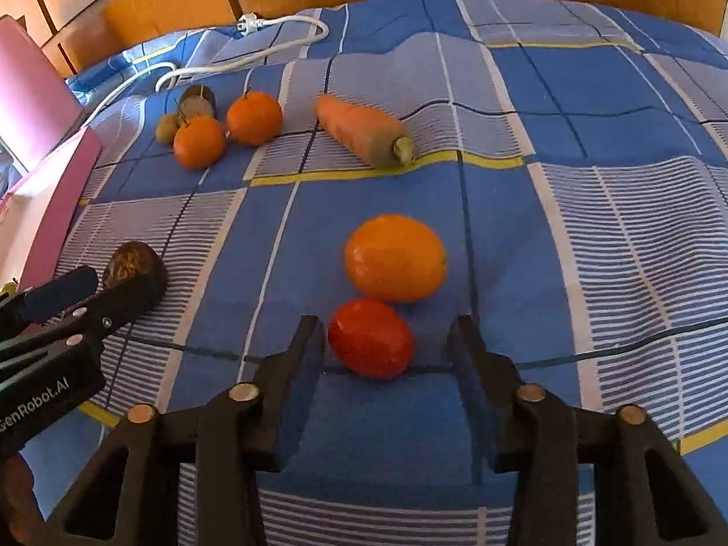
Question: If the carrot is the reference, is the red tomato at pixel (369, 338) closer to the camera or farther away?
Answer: Closer

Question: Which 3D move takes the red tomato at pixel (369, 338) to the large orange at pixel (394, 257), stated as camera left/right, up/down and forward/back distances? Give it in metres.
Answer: 0.008m to the right, then 0.025m up, then 0.014m forward

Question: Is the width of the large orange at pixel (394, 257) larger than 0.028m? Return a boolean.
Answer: True

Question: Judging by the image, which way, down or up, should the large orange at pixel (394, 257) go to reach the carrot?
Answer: Up

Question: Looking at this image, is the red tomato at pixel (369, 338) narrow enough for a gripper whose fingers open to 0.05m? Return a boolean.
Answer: True

